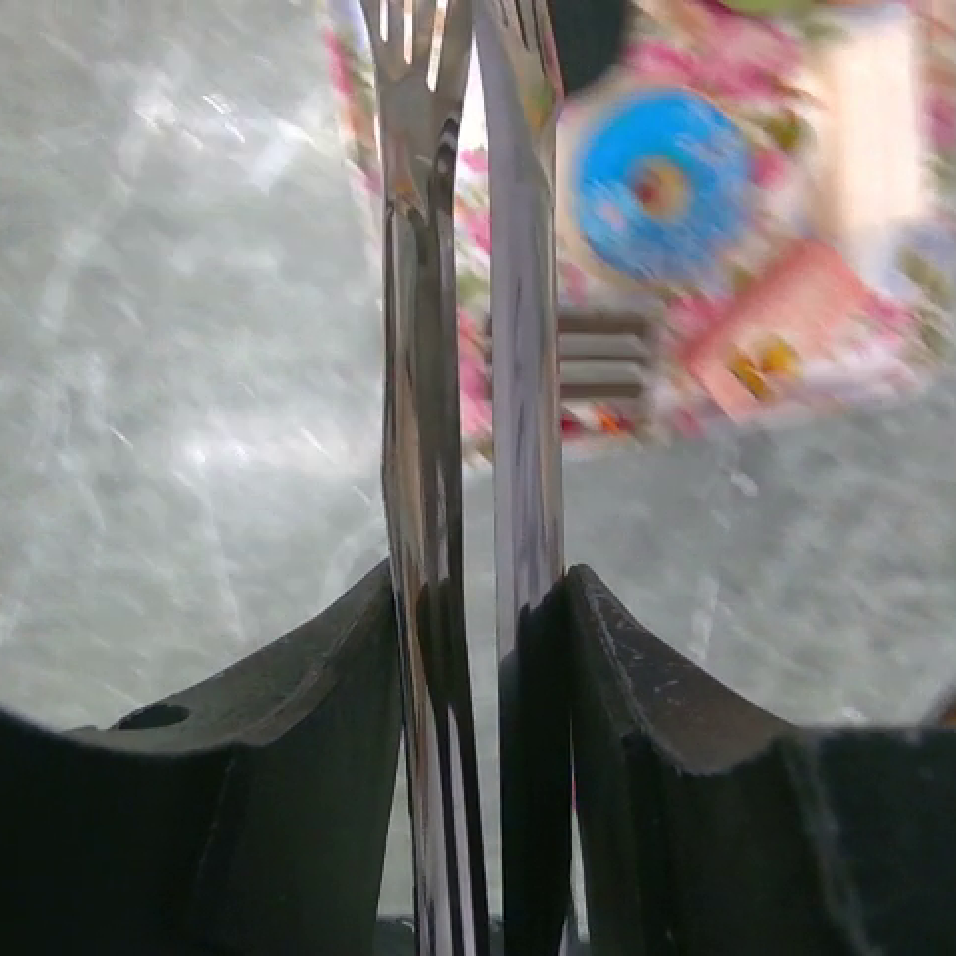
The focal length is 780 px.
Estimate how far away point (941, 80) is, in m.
0.276
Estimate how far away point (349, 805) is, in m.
0.095
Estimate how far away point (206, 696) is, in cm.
8.3
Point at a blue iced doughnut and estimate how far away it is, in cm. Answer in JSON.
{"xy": [658, 188], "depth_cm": 26.2}
